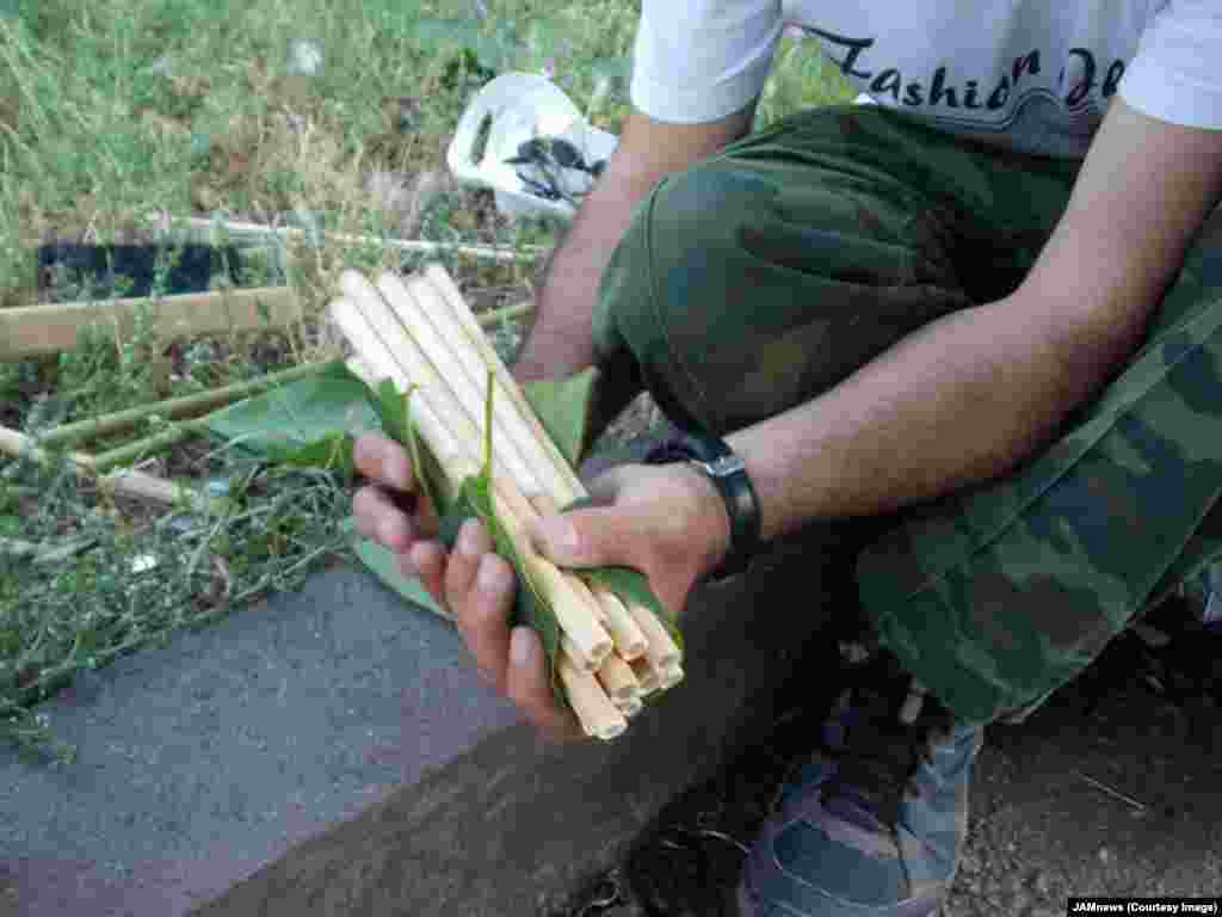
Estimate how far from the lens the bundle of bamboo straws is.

87.7 cm

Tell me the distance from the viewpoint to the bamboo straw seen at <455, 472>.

86.9 cm

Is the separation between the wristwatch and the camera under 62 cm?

Nope

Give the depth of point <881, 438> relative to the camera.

92.1 cm

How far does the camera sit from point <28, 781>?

89.6 cm

